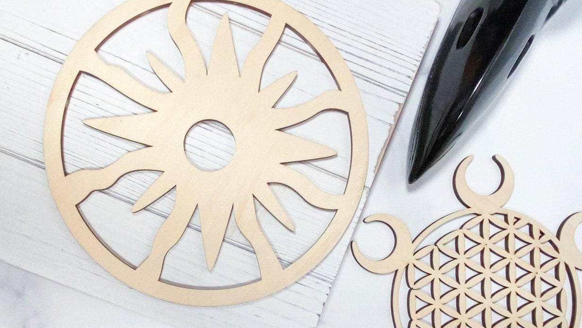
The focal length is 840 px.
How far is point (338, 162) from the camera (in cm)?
57.3
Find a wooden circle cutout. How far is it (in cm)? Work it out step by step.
Position in the image: (197, 109)
Opposite edges: (87, 32), (329, 252)
Span in the image = √((329 - 87)² + (252 - 32)²) = 327 px
True span ≈ 21.8 cm
Depth = focal length · true span / span in the image = 840 · 21.8 / 327 = 56.0 cm
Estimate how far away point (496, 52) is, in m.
0.521
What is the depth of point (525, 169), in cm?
58.4
